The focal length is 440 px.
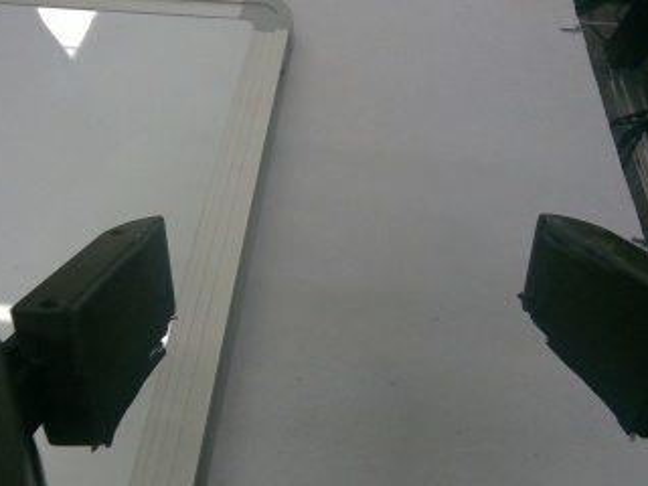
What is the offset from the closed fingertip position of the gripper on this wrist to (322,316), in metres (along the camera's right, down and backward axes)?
(-0.007, 0.016, -0.035)

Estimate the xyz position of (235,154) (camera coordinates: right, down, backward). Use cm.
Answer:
(-3.3, -3.3, -16.6)

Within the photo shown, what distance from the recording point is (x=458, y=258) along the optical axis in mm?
159

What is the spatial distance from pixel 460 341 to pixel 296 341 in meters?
0.05

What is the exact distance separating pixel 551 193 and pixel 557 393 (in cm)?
7.8

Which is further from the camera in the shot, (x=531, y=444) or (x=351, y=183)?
(x=351, y=183)

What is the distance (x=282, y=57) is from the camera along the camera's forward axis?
0.627ft

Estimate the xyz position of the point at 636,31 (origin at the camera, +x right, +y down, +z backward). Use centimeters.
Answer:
(65.5, -44.4, -92.7)

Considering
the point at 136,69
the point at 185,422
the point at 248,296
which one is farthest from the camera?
the point at 136,69

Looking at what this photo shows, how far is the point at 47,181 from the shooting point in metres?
0.17

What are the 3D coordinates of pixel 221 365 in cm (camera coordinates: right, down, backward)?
(-3.1, 3.7, -13.3)

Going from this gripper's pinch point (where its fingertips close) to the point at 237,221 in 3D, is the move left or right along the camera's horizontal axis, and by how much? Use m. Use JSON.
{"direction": "left", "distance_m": 0.037}

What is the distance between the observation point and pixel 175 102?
7.41 inches

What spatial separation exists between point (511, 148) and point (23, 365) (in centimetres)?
18.1

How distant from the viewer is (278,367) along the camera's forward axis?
0.14 meters

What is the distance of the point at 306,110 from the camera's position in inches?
7.47

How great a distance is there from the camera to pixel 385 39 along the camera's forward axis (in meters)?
0.21

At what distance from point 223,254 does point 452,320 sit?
80 millimetres

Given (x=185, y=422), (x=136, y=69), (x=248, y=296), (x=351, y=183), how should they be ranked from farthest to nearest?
1. (x=136, y=69)
2. (x=351, y=183)
3. (x=248, y=296)
4. (x=185, y=422)

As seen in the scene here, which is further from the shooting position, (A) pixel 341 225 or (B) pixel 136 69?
(B) pixel 136 69

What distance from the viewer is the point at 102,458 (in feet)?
0.41

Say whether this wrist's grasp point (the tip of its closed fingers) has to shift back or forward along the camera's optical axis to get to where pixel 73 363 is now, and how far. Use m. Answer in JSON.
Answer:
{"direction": "back", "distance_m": 0.051}

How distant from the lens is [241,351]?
5.54 inches

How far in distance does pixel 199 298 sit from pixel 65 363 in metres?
0.08

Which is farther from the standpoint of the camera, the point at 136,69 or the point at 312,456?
the point at 136,69

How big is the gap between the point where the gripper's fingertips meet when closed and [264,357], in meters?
0.05

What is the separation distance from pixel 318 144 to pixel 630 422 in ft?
0.45
